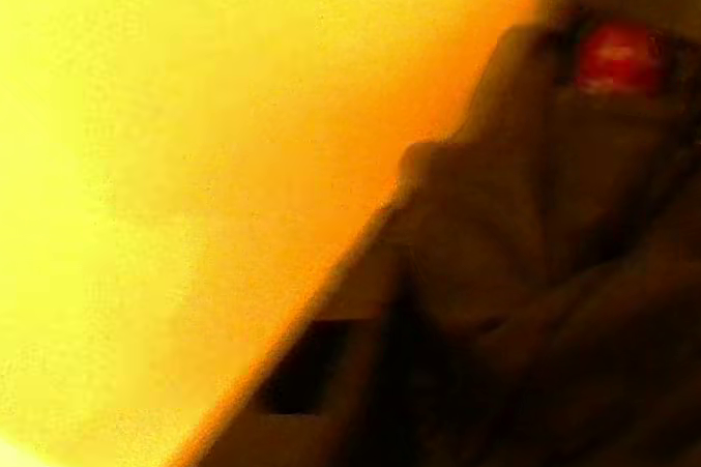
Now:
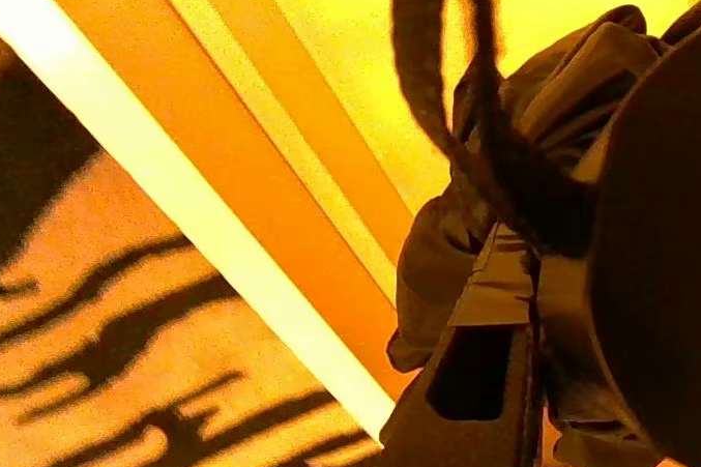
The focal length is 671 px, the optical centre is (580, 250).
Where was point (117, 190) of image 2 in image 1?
out of view
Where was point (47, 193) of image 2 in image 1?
out of view
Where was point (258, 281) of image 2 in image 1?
out of view
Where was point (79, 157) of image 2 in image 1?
out of view
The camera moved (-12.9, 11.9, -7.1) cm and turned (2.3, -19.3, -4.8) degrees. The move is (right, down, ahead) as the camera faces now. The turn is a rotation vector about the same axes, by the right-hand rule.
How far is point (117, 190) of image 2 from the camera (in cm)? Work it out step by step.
In image 1: out of view, so can't triangulate
Estimated depth ≈ 60.6 cm
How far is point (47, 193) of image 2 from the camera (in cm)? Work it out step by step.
In image 1: out of view, so can't triangulate
Estimated depth ≈ 59.0 cm
